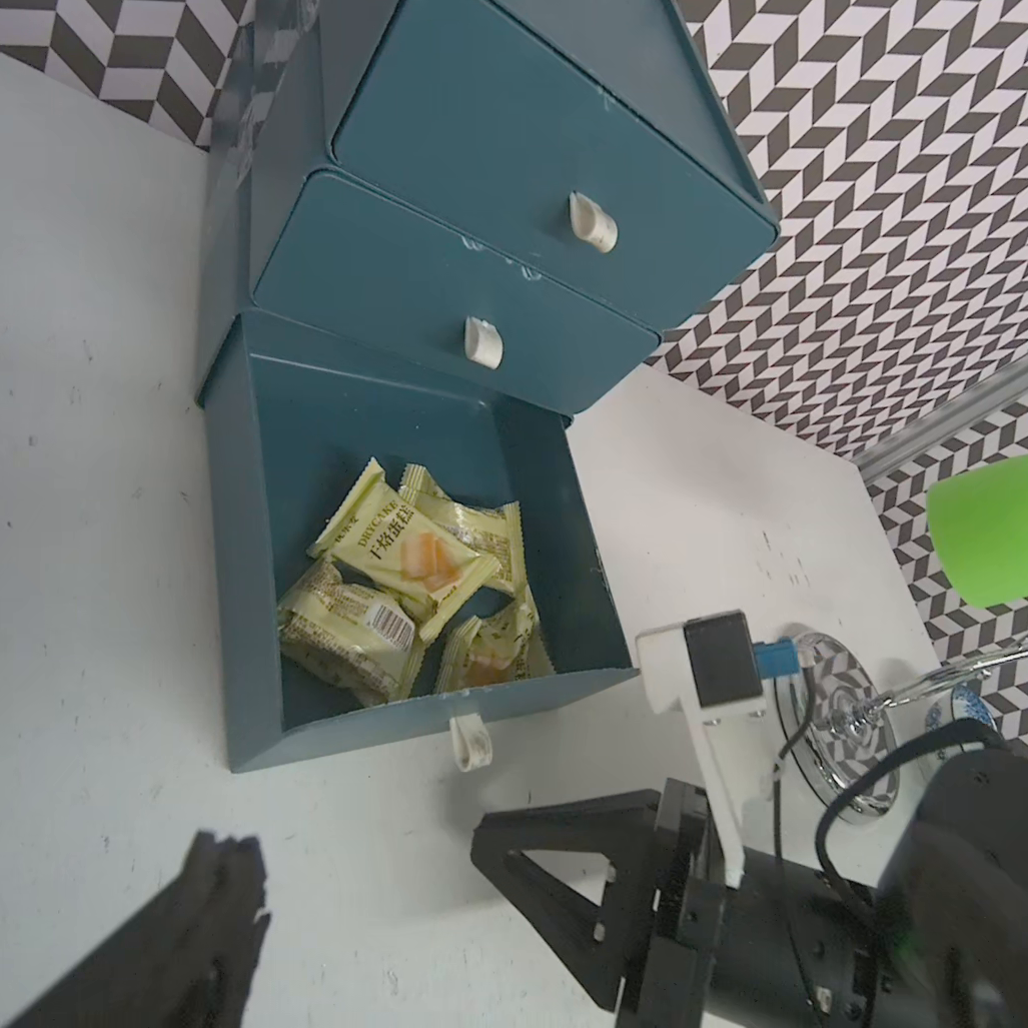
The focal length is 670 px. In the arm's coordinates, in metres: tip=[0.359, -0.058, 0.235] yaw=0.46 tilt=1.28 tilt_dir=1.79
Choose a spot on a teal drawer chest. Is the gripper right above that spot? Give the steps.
Teal drawer chest: pixel (499, 140)
Where the gripper would land: (129, 990)
Error right in the image ≈ -0.008 m (as if seen from straight overhead; perspective puts the point's pixel right of the landing spot)
Error up in the image ≈ 0.220 m
Image right, in the arm's axes = (cos(yaw), sin(yaw)) = (cos(0.46), sin(0.46)) = (0.896, 0.444)
Image up, in the arm's axes = (-sin(yaw), cos(yaw)) = (-0.444, 0.896)
Move = error right × image right + error up × image up = -0.008 × (0.896, 0.444) + 0.220 × (-0.444, 0.896) = (-0.105, 0.194) m
Goal = tip + move = (0.359, -0.058) + (-0.105, 0.194) = (0.254, 0.136) m
Length of the move = √((-0.105)² + 0.194²) = 0.221 m
Lined up (within 0.02 m)? 0.221 ≥ 0.02, so no
